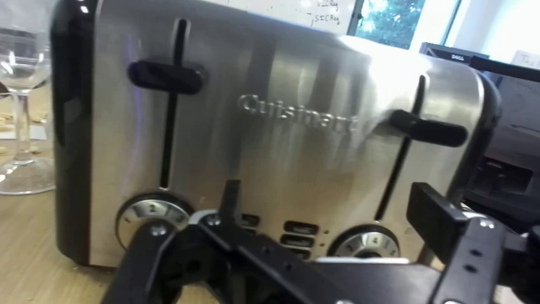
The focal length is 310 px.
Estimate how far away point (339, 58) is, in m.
0.17
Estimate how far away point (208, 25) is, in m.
0.16
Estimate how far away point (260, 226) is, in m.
0.20
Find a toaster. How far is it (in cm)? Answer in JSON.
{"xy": [211, 94], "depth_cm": 16.9}
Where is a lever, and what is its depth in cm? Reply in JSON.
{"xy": [436, 132], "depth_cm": 16.4}
